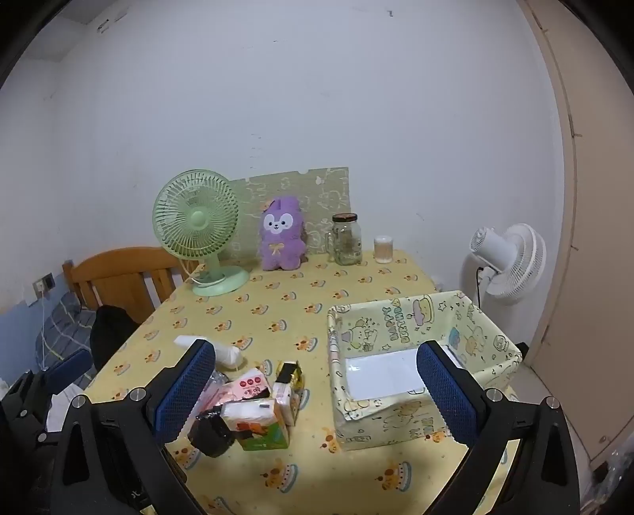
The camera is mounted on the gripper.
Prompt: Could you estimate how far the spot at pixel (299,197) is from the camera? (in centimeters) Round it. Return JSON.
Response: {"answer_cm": 76}

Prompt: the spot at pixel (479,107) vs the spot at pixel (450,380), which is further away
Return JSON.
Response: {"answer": "spot at pixel (479,107)"}

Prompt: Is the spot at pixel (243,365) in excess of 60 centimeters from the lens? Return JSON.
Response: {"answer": false}

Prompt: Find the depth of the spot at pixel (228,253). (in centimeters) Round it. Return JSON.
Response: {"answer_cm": 83}

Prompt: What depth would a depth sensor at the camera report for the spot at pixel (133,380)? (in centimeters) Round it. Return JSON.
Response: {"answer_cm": 32}

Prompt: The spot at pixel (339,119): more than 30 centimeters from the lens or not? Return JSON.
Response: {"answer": true}

